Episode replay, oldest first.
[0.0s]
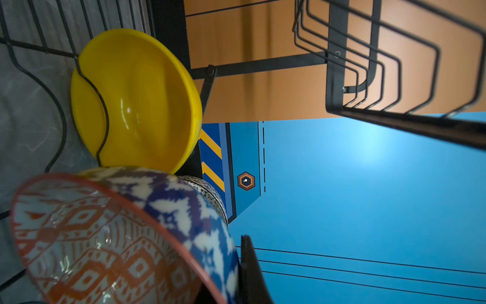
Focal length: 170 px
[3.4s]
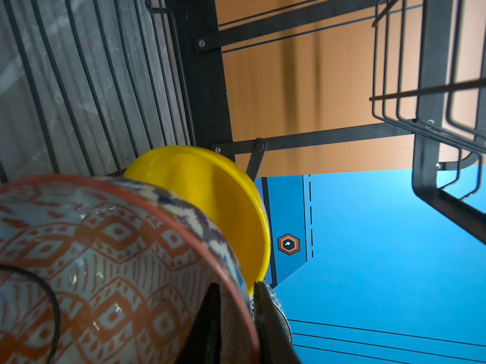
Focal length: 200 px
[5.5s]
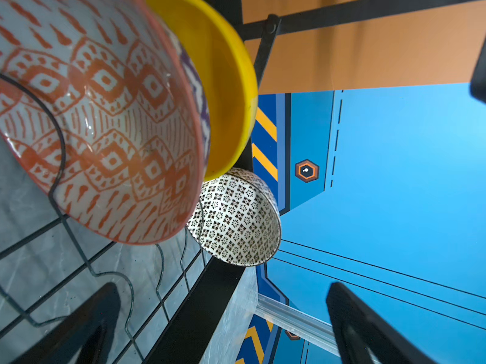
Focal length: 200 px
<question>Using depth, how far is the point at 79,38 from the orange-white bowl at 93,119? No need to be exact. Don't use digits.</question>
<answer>four centimetres</answer>
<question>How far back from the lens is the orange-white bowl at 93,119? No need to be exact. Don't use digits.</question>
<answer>twelve centimetres</answer>
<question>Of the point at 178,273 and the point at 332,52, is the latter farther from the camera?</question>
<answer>yes</answer>
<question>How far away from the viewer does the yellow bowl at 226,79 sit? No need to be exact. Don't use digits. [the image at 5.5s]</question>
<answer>twelve centimetres</answer>
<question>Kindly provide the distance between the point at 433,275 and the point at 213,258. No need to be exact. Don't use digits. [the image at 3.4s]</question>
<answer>forty-seven centimetres</answer>
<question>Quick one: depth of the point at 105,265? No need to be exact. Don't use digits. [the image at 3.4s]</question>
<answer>ten centimetres</answer>
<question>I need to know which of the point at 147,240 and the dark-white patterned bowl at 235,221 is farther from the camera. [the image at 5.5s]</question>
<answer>the dark-white patterned bowl at 235,221</answer>
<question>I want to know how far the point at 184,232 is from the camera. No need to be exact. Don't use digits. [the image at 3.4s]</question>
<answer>six centimetres</answer>
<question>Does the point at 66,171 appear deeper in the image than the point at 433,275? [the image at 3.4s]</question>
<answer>no</answer>
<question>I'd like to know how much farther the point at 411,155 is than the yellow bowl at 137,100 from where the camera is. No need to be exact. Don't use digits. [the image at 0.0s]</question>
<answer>sixteen centimetres</answer>
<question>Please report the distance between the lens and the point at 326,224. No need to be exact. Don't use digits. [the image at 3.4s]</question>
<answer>thirty-eight centimetres</answer>
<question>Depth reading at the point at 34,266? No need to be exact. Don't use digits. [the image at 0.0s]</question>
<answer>eight centimetres</answer>
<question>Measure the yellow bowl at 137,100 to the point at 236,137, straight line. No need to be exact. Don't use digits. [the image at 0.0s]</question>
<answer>twenty-four centimetres</answer>
